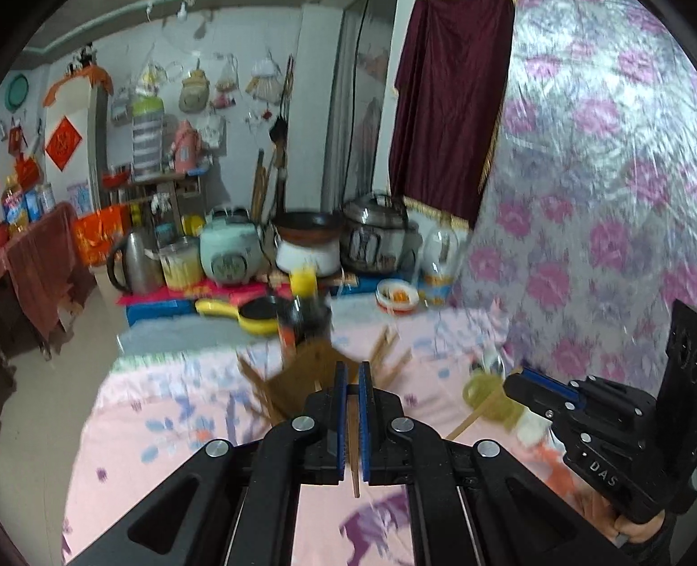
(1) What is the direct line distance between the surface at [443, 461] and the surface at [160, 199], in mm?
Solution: 2033 millimetres
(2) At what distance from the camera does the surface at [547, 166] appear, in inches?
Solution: 18.5 inches
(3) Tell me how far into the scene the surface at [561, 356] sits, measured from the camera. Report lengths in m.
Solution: 0.488 metres
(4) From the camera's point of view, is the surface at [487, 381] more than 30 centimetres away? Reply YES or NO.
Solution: YES
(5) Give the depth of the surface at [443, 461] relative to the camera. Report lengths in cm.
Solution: 5.9 centimetres
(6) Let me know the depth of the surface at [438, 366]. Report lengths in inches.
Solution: 22.5 inches
